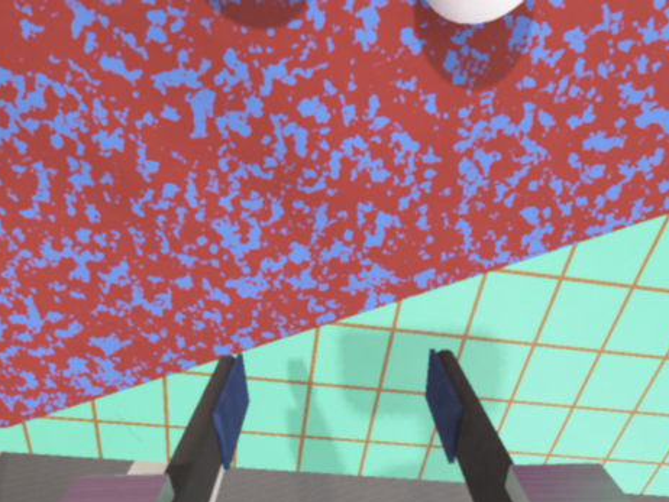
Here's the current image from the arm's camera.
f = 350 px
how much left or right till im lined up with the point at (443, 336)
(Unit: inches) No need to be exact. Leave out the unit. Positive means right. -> 2
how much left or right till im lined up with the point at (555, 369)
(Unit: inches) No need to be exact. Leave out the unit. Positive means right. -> 4
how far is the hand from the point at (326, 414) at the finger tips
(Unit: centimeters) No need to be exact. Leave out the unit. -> 8
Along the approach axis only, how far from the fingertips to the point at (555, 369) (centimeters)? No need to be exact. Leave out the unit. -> 5
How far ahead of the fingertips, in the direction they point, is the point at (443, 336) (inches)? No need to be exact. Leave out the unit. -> 2
